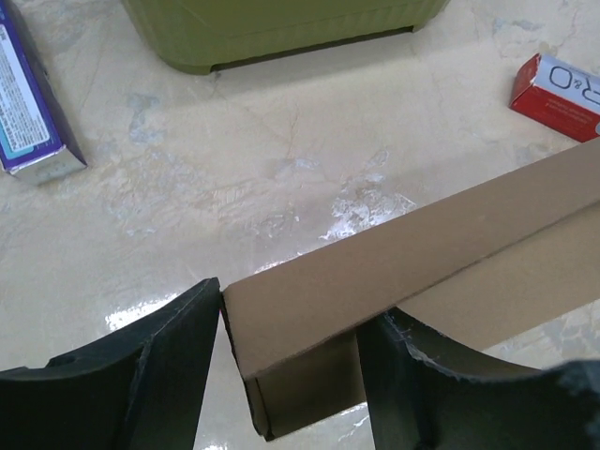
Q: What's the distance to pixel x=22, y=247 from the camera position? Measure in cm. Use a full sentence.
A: In camera coordinates, pixel x=22, y=247 has a depth of 31.2 cm.
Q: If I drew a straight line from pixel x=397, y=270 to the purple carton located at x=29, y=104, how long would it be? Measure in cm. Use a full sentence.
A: The estimated distance from the purple carton located at x=29, y=104 to pixel x=397, y=270 is 33.7 cm.
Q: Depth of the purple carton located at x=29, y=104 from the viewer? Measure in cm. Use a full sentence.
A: The camera sees the purple carton located at x=29, y=104 at a depth of 30.3 cm.
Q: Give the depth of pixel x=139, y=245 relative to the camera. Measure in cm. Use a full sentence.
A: Relative to the camera, pixel x=139, y=245 sits at a depth of 32.5 cm.
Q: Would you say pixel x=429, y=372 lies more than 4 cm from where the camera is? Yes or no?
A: Yes
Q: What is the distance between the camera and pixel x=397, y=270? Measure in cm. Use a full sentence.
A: In camera coordinates, pixel x=397, y=270 has a depth of 13.1 cm.
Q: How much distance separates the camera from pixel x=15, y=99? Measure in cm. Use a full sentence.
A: Pixel x=15, y=99 has a depth from the camera of 30.2 cm.
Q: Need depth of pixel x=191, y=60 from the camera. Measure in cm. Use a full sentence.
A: Pixel x=191, y=60 has a depth from the camera of 34.1 cm.
